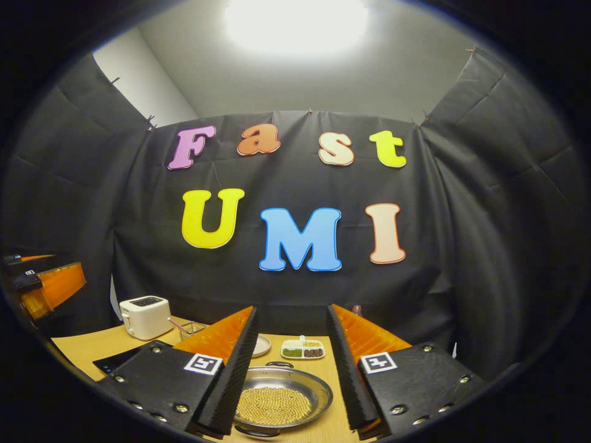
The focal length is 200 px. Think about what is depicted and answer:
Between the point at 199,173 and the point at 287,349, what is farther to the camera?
the point at 199,173

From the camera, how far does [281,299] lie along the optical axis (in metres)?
0.80

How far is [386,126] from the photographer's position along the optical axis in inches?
41.34

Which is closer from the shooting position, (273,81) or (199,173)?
(199,173)

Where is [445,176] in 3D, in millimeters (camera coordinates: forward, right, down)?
(817, 805, -277)

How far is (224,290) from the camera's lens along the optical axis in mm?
805

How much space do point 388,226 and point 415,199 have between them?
0.24 m

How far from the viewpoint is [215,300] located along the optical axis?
0.79 meters

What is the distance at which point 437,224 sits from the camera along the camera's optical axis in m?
0.79

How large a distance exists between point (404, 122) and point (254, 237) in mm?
1286

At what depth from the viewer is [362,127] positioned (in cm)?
105.0

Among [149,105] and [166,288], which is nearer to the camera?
[166,288]

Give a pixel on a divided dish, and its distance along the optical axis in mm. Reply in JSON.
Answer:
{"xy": [302, 349], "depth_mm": 594}

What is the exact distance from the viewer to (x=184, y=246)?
832 millimetres

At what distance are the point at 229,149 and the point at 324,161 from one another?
52.2cm

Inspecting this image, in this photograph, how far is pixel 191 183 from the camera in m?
0.91

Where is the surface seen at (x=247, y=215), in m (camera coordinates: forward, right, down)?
(0.896, -0.223, -0.034)

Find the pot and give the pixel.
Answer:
[282,400]

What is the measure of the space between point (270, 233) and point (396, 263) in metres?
0.59
